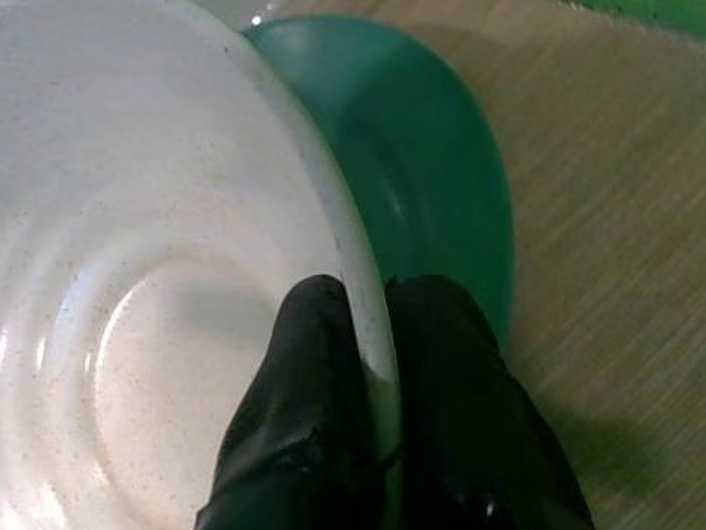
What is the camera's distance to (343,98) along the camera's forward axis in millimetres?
198

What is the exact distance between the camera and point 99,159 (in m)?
0.137

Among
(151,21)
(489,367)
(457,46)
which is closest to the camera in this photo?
(489,367)

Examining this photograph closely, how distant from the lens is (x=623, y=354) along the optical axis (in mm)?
138

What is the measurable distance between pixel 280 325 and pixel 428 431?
0.086ft

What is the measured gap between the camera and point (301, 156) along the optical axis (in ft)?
0.240

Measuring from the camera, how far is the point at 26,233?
0.150 metres

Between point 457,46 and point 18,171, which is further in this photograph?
point 457,46

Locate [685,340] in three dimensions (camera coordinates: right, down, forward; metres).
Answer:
(0.069, 0.016, 0.132)

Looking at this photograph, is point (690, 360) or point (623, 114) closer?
point (690, 360)

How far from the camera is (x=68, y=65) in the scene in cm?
11.8

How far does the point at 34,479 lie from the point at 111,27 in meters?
0.115

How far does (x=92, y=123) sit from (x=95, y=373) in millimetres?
65

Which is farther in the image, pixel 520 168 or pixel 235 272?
pixel 520 168

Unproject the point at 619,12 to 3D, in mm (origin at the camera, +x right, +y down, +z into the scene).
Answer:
(75, -72, 175)

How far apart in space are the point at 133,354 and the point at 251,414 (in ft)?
0.299

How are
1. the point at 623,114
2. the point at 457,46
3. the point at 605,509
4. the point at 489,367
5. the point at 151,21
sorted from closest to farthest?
the point at 489,367, the point at 151,21, the point at 605,509, the point at 623,114, the point at 457,46

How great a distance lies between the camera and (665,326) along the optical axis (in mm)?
136

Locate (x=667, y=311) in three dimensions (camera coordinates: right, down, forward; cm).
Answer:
(6.8, 1.0, 13.7)

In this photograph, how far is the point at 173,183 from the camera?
13.3 centimetres

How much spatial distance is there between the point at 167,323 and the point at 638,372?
0.349ft

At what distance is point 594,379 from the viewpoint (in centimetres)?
13.9
